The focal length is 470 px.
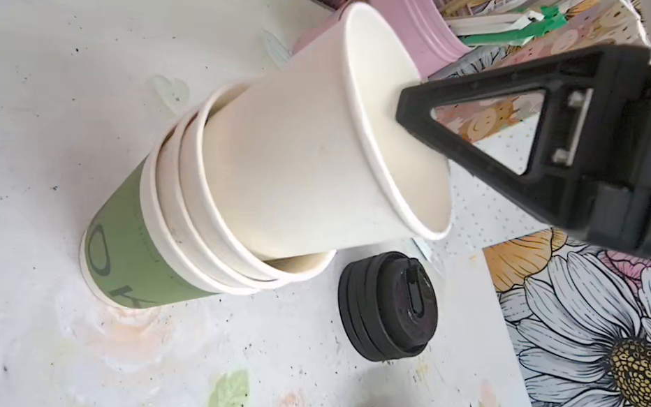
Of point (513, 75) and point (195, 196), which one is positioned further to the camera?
point (513, 75)

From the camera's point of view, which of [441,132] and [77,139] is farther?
[77,139]

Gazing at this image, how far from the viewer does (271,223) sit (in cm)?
18.1

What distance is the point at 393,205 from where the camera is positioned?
0.16 meters

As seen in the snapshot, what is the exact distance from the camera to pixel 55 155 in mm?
273

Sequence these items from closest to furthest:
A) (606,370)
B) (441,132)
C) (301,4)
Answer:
(441,132), (301,4), (606,370)

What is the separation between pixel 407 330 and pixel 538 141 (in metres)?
0.25

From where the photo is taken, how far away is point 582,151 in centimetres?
18.7

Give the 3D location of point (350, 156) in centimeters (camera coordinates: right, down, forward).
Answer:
(0.7, -1.5, 15.3)

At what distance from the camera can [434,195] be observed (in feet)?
0.68

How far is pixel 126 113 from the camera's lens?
324 mm

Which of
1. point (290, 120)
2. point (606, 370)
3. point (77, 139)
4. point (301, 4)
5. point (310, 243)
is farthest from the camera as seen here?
point (606, 370)

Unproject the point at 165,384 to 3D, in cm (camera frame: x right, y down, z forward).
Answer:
(-10.1, 10.5, 28.7)

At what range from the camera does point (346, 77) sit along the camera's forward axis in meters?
0.15

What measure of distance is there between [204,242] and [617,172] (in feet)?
0.50

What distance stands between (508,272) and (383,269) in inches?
17.09

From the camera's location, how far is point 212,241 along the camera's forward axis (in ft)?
0.60

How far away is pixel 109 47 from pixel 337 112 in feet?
0.83

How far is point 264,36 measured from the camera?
1.579 ft

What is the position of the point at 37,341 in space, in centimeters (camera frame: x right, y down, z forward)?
(-15.5, 6.9, 23.7)

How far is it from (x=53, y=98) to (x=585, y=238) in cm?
29.5

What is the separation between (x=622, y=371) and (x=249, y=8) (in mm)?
663
